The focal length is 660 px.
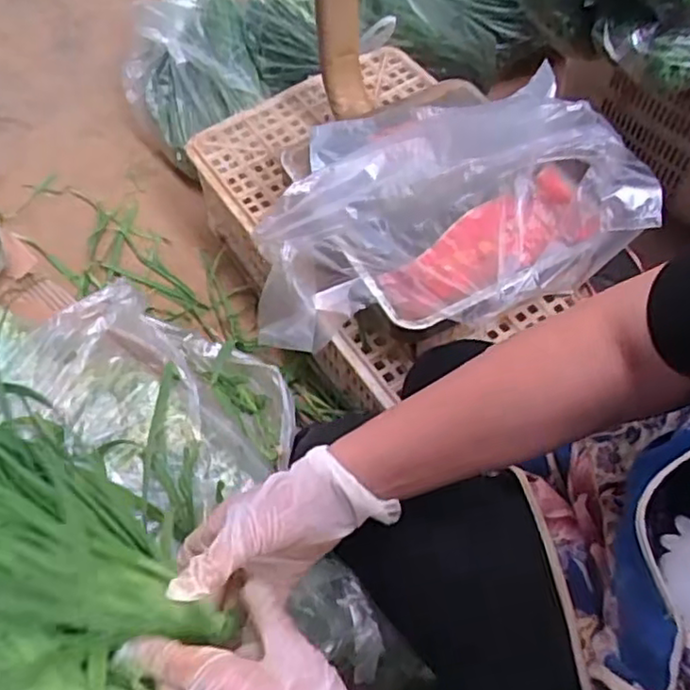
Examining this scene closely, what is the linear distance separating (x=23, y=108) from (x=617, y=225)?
1170 mm

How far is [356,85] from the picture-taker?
0.944 metres

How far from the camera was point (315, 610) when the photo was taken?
494 mm

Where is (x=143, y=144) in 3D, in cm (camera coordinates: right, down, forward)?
(-38.0, -37.8, 125.4)

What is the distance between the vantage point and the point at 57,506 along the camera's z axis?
45.5 cm

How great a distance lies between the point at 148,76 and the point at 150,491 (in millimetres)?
931

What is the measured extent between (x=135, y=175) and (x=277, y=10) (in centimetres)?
38.4

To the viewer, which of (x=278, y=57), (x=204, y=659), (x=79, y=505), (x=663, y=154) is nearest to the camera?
(x=204, y=659)

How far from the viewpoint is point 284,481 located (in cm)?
40.7

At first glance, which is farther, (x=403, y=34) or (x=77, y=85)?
(x=77, y=85)

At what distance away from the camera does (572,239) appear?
0.754 metres

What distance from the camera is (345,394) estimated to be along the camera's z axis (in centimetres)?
92.6

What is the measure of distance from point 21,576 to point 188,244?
2.607 feet

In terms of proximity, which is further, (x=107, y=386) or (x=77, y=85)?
(x=77, y=85)

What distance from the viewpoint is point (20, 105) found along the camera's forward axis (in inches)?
51.77

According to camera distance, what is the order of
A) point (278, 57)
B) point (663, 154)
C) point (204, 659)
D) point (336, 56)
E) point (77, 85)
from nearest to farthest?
point (204, 659) < point (336, 56) < point (663, 154) < point (278, 57) < point (77, 85)

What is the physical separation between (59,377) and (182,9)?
0.867 metres

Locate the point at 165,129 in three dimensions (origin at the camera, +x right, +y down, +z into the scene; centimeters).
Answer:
(-32.7, -39.2, 120.8)

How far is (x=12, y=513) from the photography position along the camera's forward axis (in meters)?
0.443

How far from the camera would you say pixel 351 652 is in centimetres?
48.1

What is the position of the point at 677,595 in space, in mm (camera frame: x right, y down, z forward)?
(153, 115, 306)

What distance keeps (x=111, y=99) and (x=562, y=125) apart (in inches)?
39.91

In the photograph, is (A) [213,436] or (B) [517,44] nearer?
(A) [213,436]
